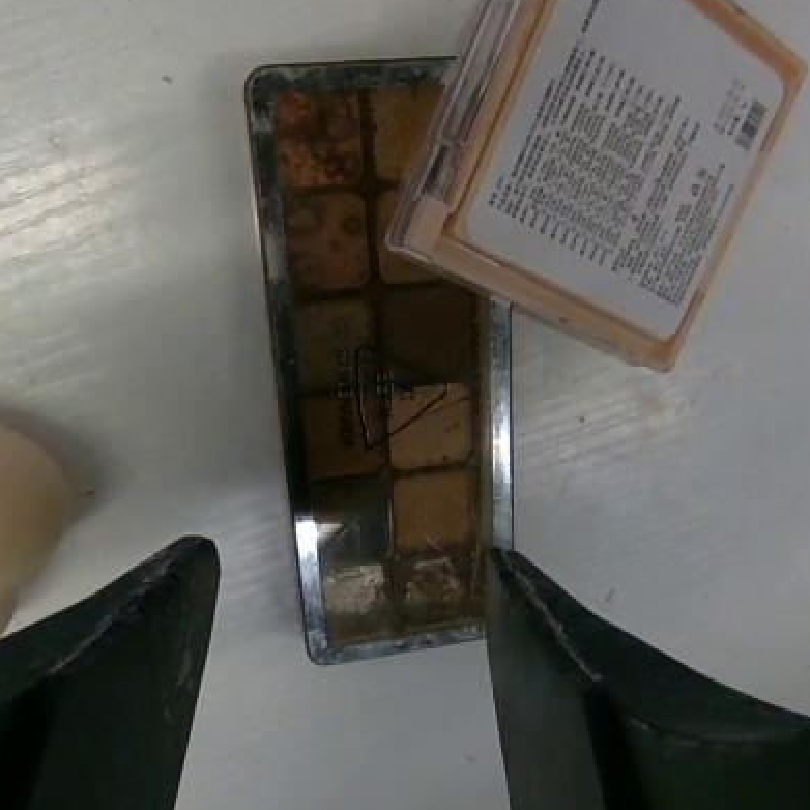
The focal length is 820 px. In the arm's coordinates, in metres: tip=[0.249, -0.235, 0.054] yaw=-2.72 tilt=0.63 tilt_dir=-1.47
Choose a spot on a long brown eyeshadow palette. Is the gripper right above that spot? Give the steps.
Long brown eyeshadow palette: at (392, 361)
Spot straight below the gripper: (314, 500)
Error right in the image ≈ 0.017 m
Error up in the image ≈ 0.032 m
Image right, in the arm's axes = (cos(yaw), sin(yaw)) = (cos(-2.72), sin(-2.72)) = (-0.912, -0.409)
Image up, in the arm's axes = (-sin(yaw), cos(yaw)) = (0.409, -0.912)
Move = error right · image right + error up · image up = 0.017 · (-0.912, -0.409) + 0.032 · (0.409, -0.912) = (-0.002, -0.036) m
Target = tip + move = (0.249, -0.235) + (-0.002, -0.036) = (0.247, -0.271) m
Length of the move = √((-0.002)² + (-0.036)²) = 0.036 m
Lined up (within 0.02 m)? 0.036 ≥ 0.02, so no
